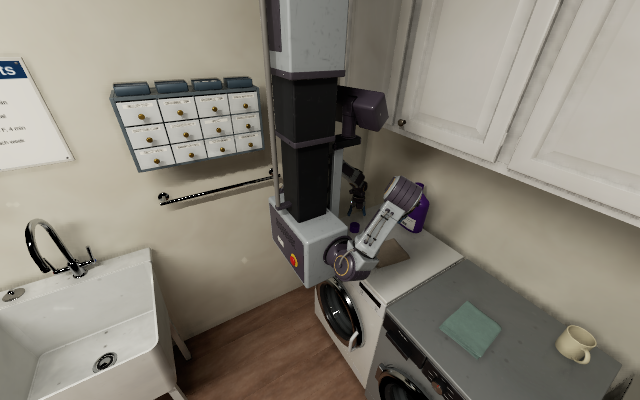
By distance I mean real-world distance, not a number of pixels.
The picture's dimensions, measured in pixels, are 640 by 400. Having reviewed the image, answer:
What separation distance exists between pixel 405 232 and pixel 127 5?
62.15 inches

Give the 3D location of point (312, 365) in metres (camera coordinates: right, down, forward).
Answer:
(-0.049, 1.074, 1.686)

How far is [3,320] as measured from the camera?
3.454 ft

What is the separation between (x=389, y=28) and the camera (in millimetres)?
1020

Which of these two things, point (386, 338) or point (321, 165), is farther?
point (386, 338)

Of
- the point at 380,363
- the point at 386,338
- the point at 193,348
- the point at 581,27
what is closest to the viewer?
the point at 581,27

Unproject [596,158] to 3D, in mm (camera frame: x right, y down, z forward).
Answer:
(661, -99, 621)

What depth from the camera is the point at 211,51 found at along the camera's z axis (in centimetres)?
109.9

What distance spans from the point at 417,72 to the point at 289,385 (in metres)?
1.808

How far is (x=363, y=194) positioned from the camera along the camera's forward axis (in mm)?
1362

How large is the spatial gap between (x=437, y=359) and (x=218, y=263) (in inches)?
50.81

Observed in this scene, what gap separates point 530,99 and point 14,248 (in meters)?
1.922

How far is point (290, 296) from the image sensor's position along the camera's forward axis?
83.64 inches

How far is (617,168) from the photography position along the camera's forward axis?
596 mm

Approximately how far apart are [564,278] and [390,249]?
0.688 meters

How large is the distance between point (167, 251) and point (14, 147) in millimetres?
729

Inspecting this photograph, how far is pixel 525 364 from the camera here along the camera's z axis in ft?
2.999

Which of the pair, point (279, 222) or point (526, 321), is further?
point (526, 321)

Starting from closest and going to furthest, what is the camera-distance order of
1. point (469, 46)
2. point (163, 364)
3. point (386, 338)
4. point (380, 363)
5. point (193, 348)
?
point (469, 46), point (163, 364), point (386, 338), point (380, 363), point (193, 348)

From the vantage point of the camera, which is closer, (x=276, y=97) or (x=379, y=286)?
(x=276, y=97)

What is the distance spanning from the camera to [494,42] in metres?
0.735

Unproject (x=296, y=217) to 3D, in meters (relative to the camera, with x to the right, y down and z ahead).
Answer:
(-0.075, 0.056, 0.832)

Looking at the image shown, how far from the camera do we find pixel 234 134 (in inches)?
45.03
